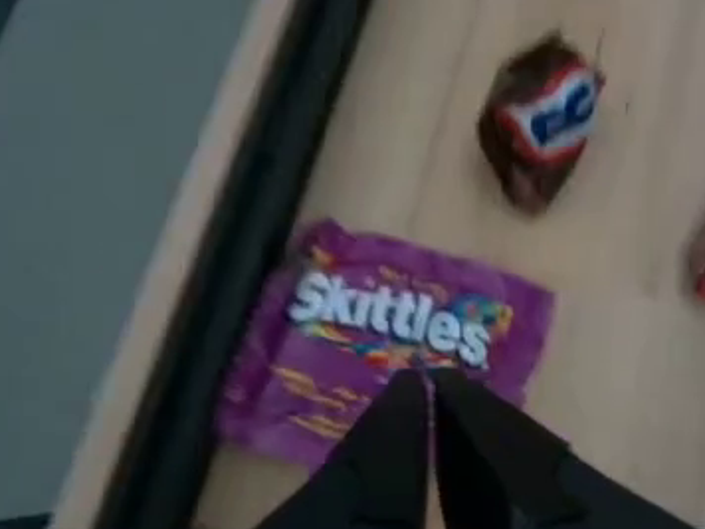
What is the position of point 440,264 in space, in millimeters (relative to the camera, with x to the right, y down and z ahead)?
(25, 0, 184)

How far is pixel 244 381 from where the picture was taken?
0.603 feet

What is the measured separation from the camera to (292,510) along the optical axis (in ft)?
0.202

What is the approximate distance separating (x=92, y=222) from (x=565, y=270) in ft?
3.824

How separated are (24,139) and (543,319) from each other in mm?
1331

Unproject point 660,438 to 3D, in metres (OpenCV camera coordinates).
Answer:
(0.083, 0.047, 0.169)

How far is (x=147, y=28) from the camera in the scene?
1312 mm

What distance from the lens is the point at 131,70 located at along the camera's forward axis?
4.231 ft

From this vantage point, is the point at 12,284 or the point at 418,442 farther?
the point at 12,284

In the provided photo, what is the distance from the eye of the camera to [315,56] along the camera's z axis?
0.201 metres

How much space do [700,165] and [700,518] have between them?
0.101 meters

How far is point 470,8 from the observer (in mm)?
218

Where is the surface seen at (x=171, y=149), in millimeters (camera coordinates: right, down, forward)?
(-343, -217, 1228)

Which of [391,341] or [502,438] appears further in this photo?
[391,341]

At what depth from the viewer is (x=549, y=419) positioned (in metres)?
0.175

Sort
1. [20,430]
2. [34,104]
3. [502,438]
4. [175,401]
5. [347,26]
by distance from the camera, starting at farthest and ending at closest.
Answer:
[34,104], [20,430], [347,26], [175,401], [502,438]

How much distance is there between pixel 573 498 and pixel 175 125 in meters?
1.266

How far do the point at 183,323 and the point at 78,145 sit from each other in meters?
1.212

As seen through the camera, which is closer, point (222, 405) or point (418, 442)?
point (418, 442)

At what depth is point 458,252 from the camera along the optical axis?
0.192 m

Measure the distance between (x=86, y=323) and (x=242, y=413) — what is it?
107.6cm

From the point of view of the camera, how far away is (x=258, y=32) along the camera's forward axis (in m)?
0.214

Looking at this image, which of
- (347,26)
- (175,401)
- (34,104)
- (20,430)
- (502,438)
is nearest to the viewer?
(502,438)
